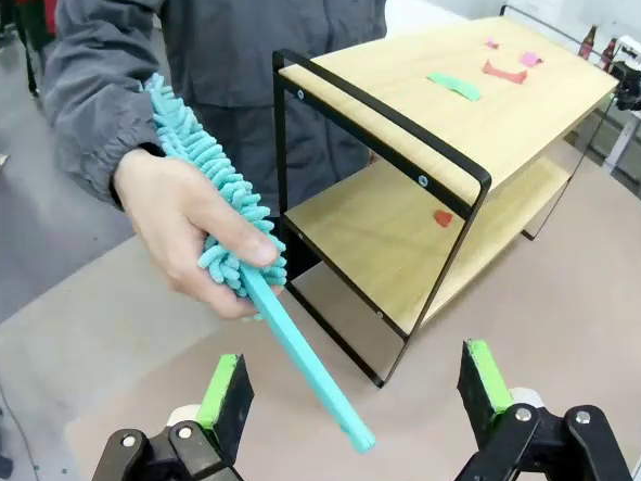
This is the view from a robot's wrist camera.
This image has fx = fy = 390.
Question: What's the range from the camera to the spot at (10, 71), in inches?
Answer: 120.1 in

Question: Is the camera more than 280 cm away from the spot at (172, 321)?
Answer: nope

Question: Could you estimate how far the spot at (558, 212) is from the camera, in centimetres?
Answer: 70.1 cm

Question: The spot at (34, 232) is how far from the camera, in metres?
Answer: 1.729 m

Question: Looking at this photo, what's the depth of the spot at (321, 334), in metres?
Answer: 0.536 m

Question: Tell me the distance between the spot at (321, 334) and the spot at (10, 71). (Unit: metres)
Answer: 4.677 m

